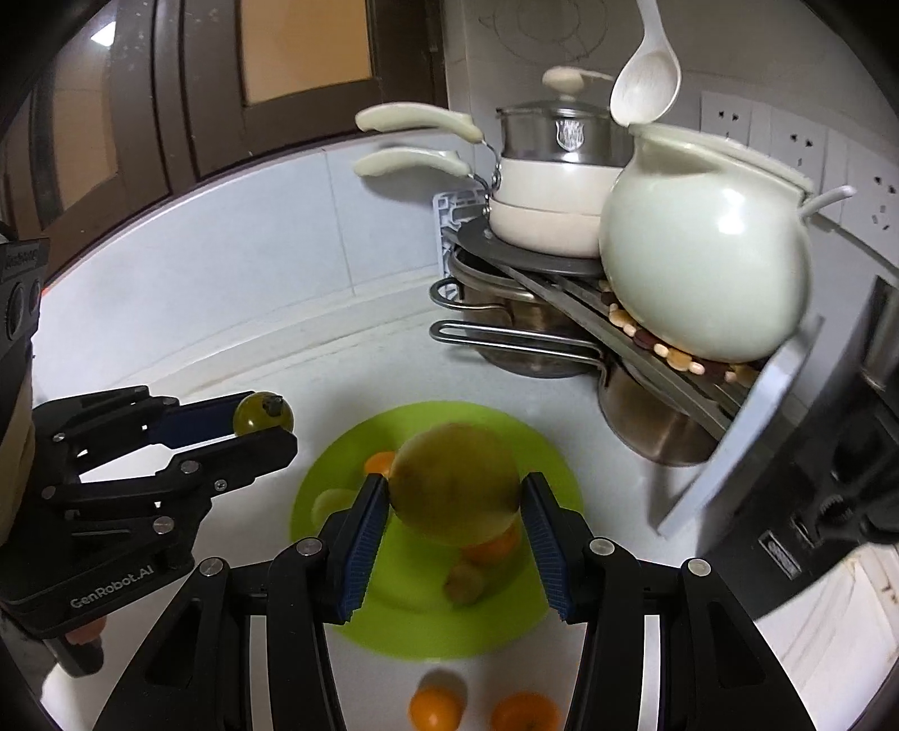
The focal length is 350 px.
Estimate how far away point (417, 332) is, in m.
0.455
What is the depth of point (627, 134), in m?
0.219
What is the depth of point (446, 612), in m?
0.193
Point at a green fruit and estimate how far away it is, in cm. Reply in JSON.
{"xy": [454, 475], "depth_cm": 10.0}
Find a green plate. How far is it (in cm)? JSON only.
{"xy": [407, 618], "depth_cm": 18.9}
